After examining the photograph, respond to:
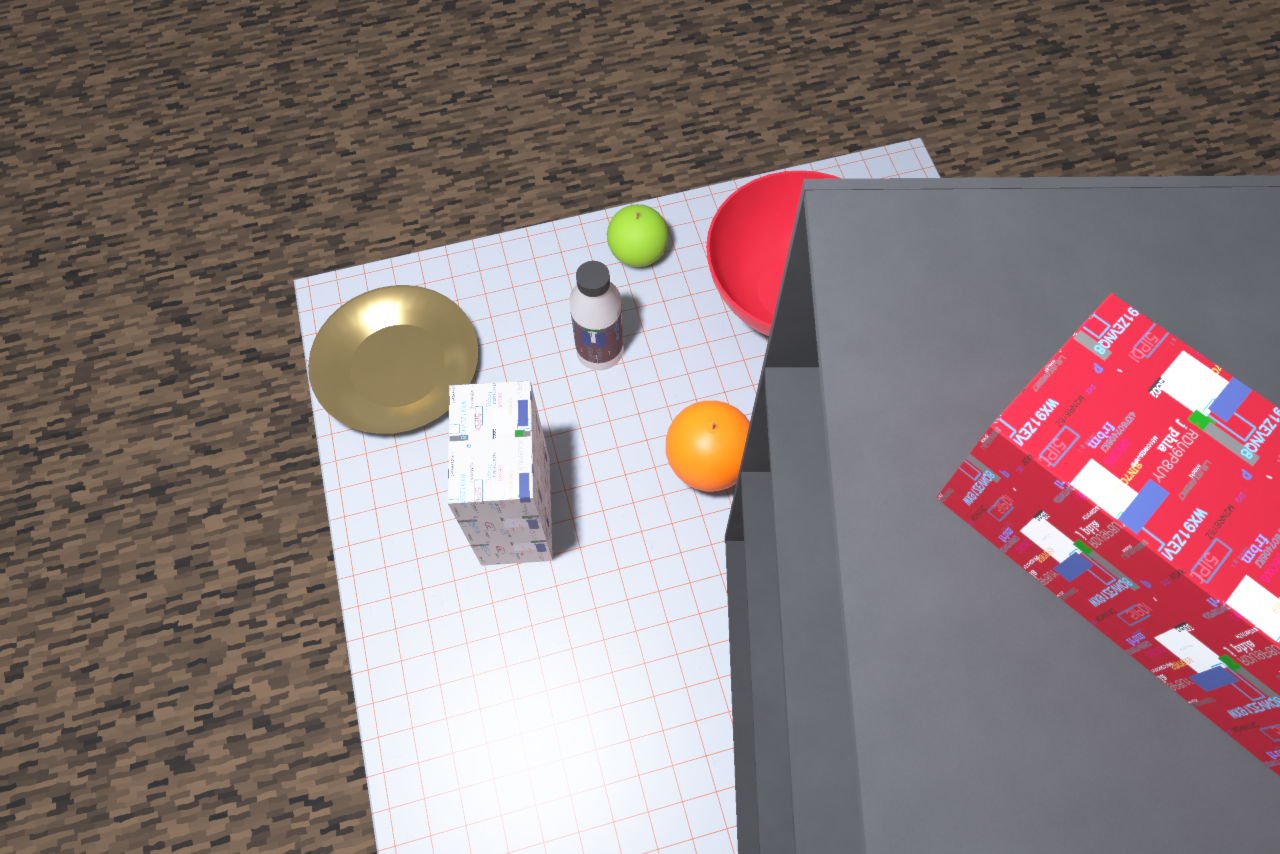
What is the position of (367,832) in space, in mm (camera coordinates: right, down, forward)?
(-385, 573, 1374)

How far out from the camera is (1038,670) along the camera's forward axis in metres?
0.345

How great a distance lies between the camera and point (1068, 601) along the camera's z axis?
1.154 feet

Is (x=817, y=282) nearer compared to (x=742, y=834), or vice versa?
(x=817, y=282)

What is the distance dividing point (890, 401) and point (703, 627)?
1.673ft

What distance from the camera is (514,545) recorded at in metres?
0.840

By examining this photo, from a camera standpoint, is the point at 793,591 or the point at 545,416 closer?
the point at 793,591

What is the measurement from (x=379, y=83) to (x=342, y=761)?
4.272 feet

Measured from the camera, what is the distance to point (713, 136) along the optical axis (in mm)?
1895

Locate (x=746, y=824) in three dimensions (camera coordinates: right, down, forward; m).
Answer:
(0.086, 0.322, 0.788)

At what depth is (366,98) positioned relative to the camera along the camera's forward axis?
76.49 inches

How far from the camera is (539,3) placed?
204.8cm

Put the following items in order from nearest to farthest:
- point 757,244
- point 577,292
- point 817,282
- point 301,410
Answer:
point 817,282 < point 577,292 < point 757,244 < point 301,410

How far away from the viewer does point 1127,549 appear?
0.303 metres

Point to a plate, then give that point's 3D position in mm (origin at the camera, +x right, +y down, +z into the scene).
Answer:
(392,358), at (-248, -69, 974)

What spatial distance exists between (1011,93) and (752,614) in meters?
1.616

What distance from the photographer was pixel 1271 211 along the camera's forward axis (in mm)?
427

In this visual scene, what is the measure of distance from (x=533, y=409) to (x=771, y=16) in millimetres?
1538
